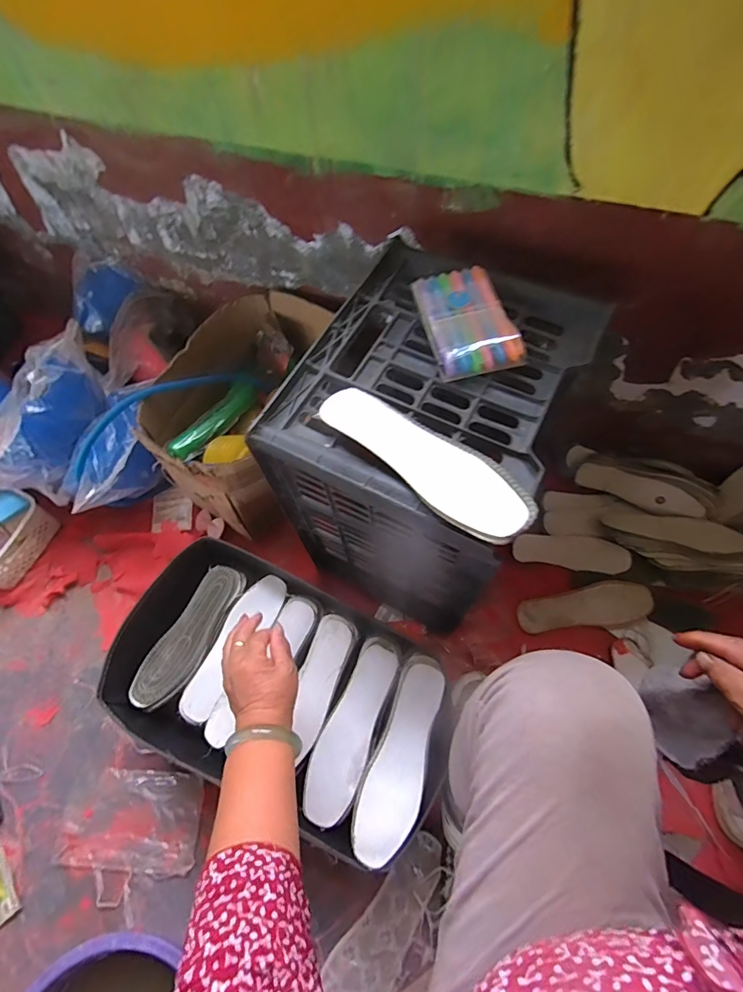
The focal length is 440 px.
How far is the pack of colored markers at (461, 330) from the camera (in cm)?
47.7
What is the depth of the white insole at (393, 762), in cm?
56.1
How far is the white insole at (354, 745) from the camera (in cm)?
58.9
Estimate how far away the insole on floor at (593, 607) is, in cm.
77.7
